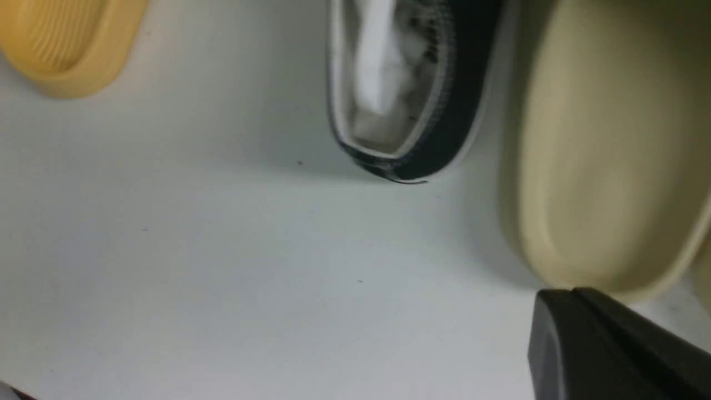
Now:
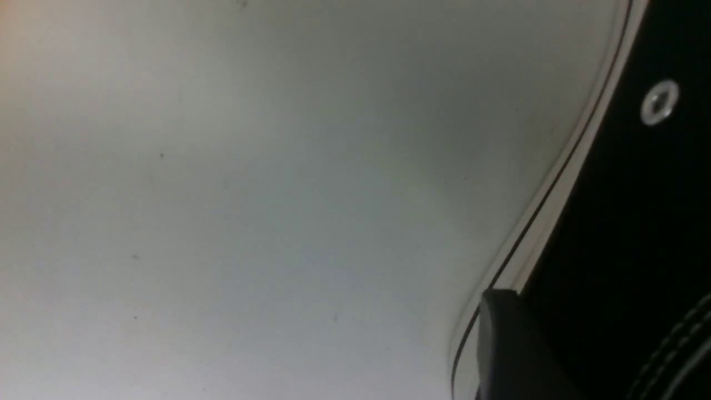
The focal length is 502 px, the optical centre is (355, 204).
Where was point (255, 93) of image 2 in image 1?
[246, 20]
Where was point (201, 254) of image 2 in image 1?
[230, 98]
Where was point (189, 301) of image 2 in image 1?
[227, 123]
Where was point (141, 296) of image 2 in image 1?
[208, 123]
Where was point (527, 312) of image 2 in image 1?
on the gripper
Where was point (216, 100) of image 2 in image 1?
[231, 26]
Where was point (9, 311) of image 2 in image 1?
[158, 137]
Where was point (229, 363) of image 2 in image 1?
[246, 153]
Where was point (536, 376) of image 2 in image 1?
on the gripper
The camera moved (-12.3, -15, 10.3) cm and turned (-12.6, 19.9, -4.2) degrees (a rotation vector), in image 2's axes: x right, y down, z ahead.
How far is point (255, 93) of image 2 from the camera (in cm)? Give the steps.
Match in image 1: (246, 20)
Lens distortion: small
With the camera's turn undone = (246, 20) rotated by (12.6, -19.9, 4.2) degrees = (33, -182)
Parallax in y = -182 - 93 = -275 px
Pixels from centre = -182 - 204 = -386 px
Depth = (focal length * move down - pixels from centre * move ahead) / parallax = (502 * (-15) - (-386) * 10.3) / (-275) = (-7530 - (-3975.8)) / (-275) = -3554.2 / (-275) = 12.9 cm
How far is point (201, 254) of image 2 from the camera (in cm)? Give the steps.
Match in image 1: (230, 98)
Lens distortion: small
With the camera's turn undone = (230, 98) rotated by (12.6, -19.9, 4.2) degrees = (11, -76)
Parallax in y = -76 - 254 = -330 px
Pixels from centre = -76 - 204 = -280 px
Depth = (focal length * move down - pixels from centre * move ahead) / parallax = (502 * (-15) - (-280) * 10.3) / (-330) = (-7530 - (-2884)) / (-330) = -4646 / (-330) = 14.1 cm
